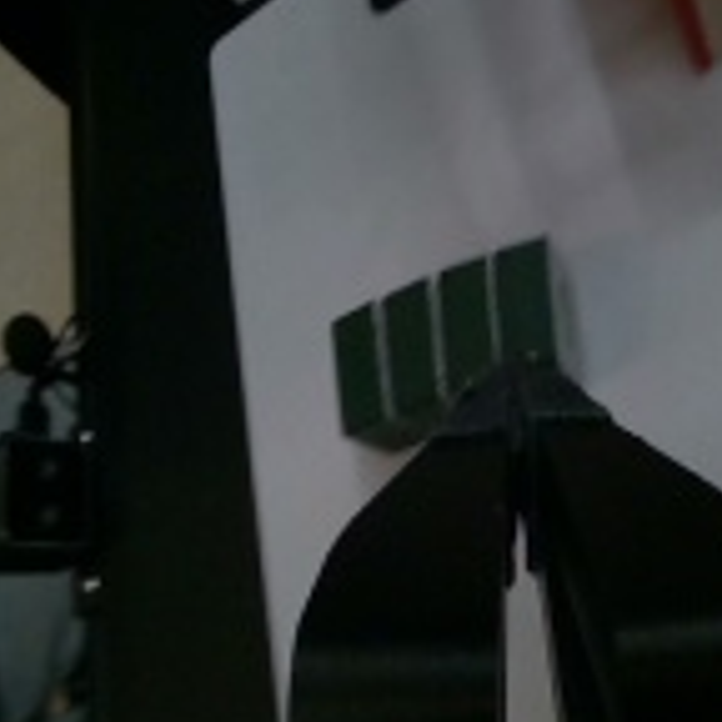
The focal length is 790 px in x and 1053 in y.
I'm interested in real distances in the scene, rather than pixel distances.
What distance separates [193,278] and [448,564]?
14.54 inches

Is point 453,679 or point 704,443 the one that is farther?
point 704,443

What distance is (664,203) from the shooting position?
29.6cm

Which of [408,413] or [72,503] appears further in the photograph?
[72,503]

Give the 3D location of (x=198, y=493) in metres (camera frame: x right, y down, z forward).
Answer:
(-0.077, 0.047, 0.395)

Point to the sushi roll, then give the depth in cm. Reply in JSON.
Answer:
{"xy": [458, 338], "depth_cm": 29.3}

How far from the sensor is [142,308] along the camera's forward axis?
451 mm

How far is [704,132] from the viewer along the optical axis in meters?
0.29

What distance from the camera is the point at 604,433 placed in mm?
106

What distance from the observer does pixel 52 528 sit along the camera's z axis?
40.5 centimetres

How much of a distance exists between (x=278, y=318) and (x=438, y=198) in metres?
0.09

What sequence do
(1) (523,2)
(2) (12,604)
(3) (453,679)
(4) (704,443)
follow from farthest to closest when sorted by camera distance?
(2) (12,604)
(1) (523,2)
(4) (704,443)
(3) (453,679)

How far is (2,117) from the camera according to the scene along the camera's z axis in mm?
1864

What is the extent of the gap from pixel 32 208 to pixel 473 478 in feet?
5.78

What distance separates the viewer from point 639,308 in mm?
292

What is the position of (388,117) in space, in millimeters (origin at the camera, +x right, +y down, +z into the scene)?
(14, -90, 386)

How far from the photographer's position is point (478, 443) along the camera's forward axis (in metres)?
0.11

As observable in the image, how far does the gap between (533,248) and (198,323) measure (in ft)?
0.67
